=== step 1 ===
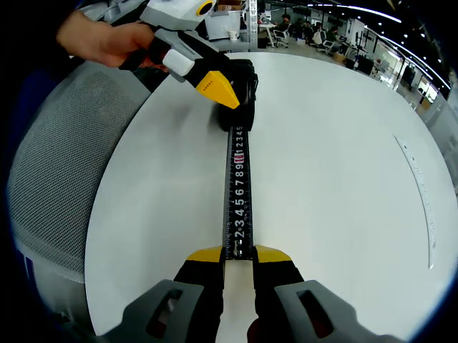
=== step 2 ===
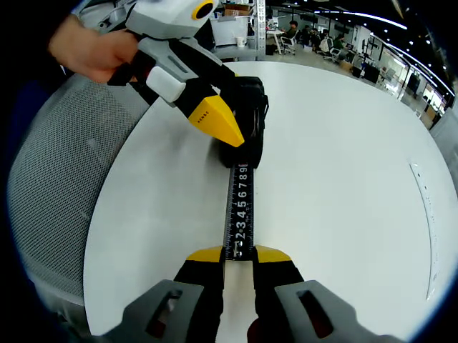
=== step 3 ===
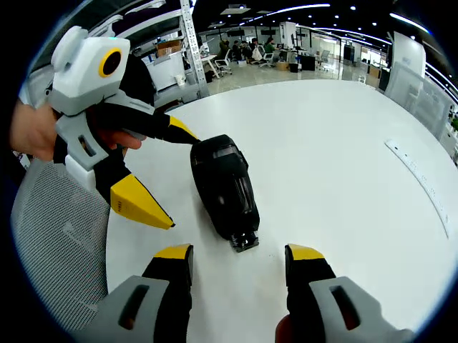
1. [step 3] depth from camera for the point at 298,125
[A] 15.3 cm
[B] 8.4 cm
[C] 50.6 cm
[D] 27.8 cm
[D]
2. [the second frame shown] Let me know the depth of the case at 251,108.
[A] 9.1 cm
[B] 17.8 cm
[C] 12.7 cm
[C]
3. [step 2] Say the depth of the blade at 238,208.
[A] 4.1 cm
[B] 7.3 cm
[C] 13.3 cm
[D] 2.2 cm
[C]
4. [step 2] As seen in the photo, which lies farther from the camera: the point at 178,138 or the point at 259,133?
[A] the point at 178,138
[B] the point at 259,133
[A]
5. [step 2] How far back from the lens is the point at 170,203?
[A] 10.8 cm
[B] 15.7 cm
[B]
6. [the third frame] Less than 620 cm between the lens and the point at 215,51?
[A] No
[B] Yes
[B]
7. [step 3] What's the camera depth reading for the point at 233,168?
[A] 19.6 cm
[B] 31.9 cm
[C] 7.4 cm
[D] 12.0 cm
[D]
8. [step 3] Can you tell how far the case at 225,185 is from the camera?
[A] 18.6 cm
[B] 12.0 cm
[B]
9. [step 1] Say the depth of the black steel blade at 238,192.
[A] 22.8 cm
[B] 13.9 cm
[B]
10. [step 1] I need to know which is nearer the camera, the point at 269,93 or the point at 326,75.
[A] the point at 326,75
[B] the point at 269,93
[B]
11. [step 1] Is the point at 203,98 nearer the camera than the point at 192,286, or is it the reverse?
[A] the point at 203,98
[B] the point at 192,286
[B]
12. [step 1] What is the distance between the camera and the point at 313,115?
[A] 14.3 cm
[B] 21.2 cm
[B]
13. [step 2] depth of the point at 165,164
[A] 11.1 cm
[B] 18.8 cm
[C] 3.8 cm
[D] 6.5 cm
[B]
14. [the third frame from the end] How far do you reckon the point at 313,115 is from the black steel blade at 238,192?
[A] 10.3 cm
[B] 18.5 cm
[B]
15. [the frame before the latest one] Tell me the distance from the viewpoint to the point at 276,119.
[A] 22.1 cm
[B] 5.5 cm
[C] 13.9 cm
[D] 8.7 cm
[A]
